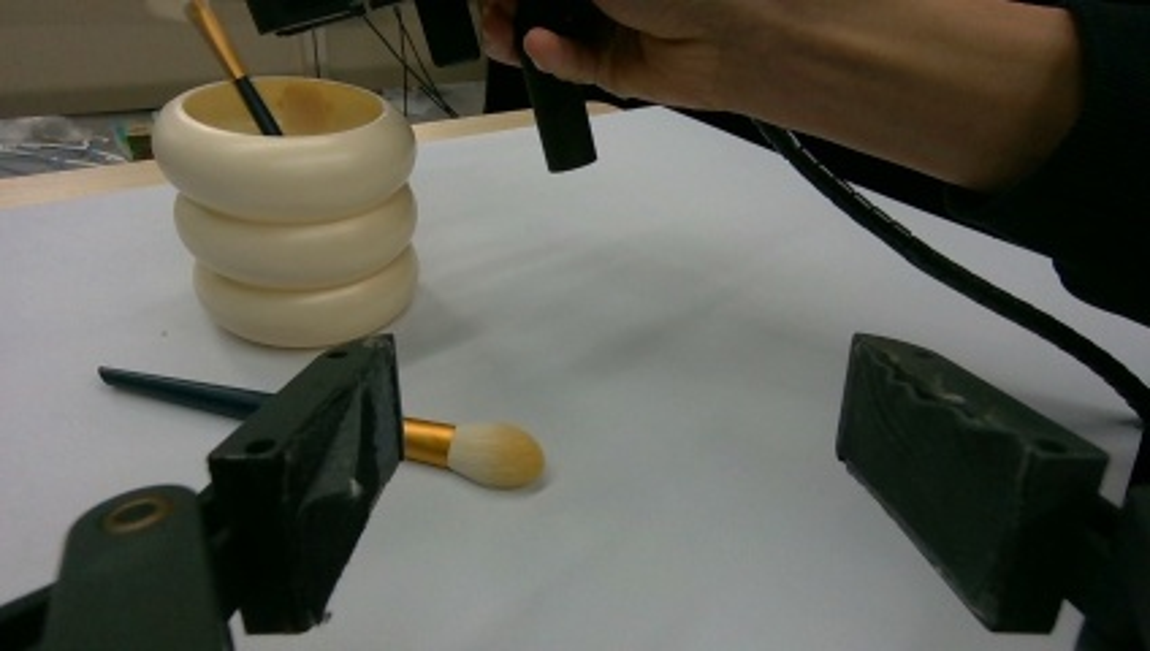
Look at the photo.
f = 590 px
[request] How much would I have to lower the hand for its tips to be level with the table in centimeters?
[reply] The tips are 11.3 cm up.
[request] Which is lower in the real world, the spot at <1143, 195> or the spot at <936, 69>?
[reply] The spot at <1143, 195> is lower.
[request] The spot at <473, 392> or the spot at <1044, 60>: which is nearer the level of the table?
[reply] It's the spot at <473, 392>.
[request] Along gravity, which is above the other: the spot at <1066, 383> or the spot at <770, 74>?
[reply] It's the spot at <770, 74>.
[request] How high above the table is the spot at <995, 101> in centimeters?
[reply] Its height is 14.8 cm.
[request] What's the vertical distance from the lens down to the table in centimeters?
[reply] The camera is at 18.2 cm.
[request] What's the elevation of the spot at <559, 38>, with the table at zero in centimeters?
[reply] Its height is 13.8 cm.
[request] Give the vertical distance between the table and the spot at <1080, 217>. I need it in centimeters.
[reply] It's 11.9 cm up.
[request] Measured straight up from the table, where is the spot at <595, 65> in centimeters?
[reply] Its height is 13.0 cm.
